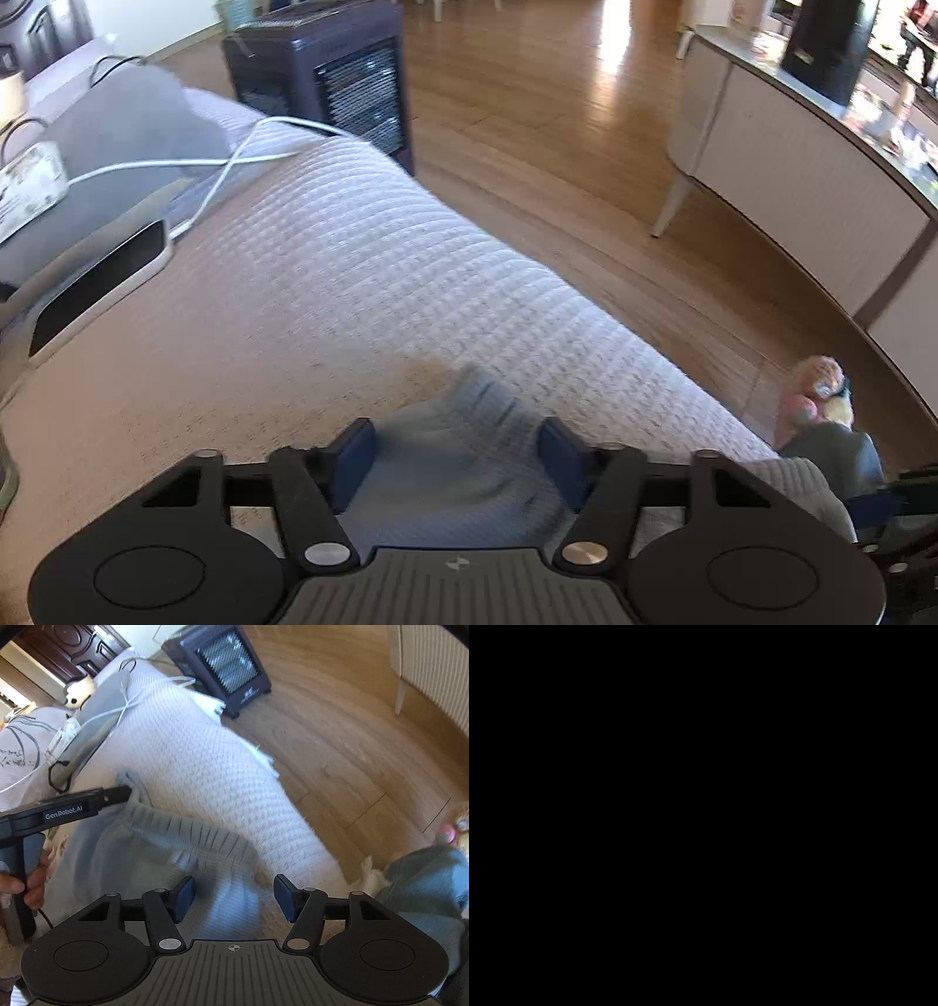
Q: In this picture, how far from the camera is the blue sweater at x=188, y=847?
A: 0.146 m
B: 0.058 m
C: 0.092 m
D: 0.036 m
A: A
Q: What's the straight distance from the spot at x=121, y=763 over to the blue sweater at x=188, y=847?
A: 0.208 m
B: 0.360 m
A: A
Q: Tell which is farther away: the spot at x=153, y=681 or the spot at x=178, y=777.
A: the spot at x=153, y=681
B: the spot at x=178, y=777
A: A
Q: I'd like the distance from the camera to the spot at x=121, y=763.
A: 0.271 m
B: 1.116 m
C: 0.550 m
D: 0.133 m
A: A
